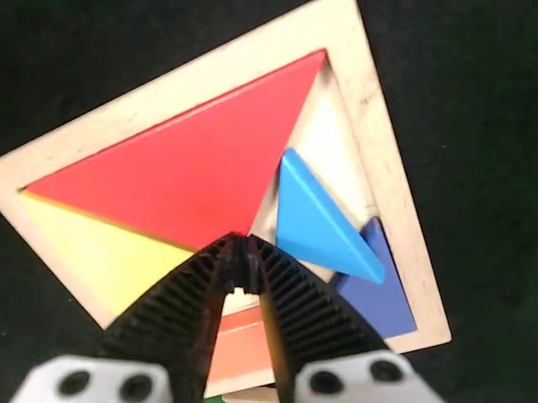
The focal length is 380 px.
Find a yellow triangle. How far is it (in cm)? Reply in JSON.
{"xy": [120, 262], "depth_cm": 14.6}
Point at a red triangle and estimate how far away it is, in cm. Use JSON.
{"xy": [186, 182], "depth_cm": 13.0}
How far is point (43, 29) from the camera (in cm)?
11.4
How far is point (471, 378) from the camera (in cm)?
18.7
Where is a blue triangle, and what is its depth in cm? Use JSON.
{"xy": [316, 234], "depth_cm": 13.1}
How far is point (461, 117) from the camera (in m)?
0.127
